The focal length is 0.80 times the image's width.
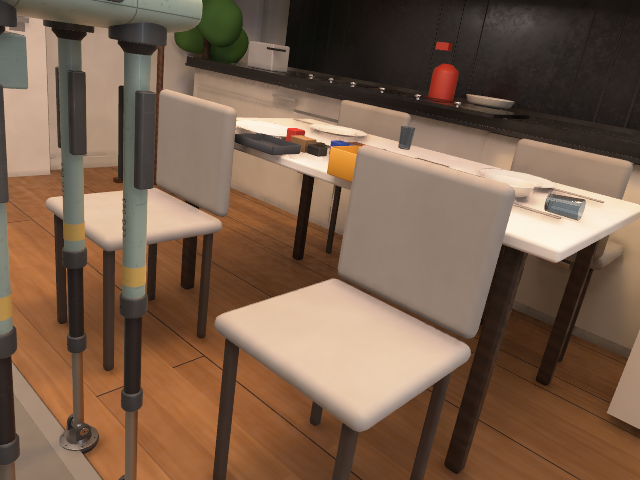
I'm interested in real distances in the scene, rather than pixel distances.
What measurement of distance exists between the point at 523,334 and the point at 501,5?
2025 millimetres

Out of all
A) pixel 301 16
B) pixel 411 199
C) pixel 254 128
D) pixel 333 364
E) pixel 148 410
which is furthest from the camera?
pixel 301 16

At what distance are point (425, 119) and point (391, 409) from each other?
6.871ft

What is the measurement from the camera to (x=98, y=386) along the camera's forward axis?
1615mm

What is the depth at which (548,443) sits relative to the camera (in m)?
1.664

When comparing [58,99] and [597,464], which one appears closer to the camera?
[58,99]

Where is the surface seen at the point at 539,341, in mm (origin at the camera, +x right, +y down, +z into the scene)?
(983, 455, 2322)

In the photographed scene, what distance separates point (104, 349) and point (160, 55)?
2.448 m

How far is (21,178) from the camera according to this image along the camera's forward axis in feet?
11.426

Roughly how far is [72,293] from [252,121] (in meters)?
1.139

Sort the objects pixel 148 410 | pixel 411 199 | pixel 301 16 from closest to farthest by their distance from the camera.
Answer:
1. pixel 411 199
2. pixel 148 410
3. pixel 301 16

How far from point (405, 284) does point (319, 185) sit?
2.129 meters

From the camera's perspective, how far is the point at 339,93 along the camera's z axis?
10.093 feet

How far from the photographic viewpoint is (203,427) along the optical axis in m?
1.511

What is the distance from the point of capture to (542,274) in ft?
8.123

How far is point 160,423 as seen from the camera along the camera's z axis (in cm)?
150.1

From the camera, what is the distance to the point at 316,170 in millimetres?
1574

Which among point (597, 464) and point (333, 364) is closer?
point (333, 364)

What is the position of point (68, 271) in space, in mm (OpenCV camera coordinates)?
(-583, 73, 1202)

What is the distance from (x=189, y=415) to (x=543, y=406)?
1.229m

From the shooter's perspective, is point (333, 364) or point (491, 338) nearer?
point (333, 364)

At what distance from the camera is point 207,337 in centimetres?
196.6

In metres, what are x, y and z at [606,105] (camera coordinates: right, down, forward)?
(1.578, -0.741, 2.855)
